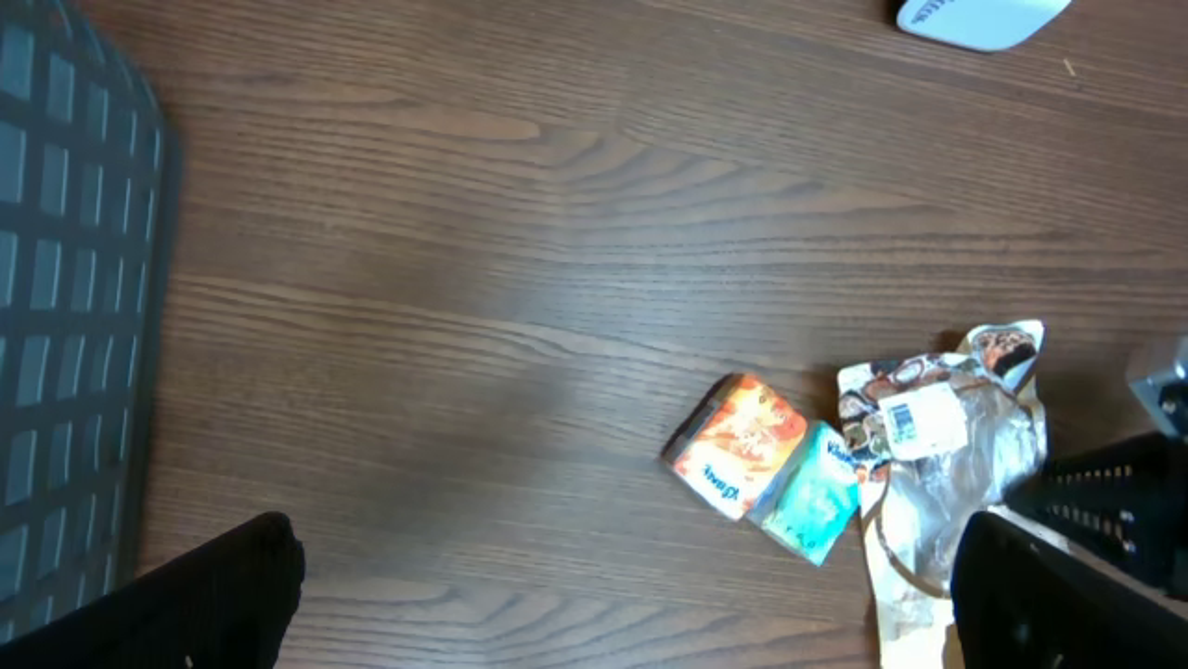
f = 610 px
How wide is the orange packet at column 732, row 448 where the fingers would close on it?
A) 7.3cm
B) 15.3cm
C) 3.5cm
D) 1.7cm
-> A
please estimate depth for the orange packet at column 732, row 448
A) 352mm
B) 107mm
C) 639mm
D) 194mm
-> A
